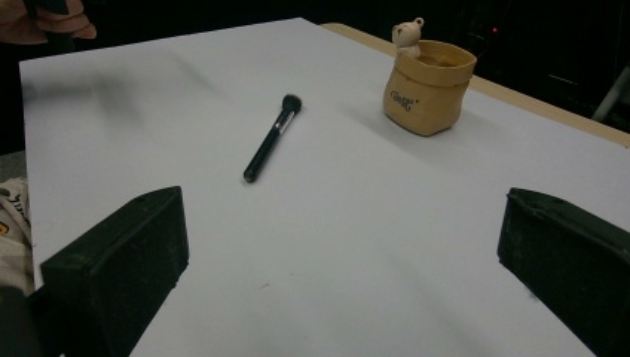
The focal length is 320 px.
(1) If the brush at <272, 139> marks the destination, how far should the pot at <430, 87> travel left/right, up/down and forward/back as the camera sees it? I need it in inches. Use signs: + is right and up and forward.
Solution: -6.0, -1.9, +0.4
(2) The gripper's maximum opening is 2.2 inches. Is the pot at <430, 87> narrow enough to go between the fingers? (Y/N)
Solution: N
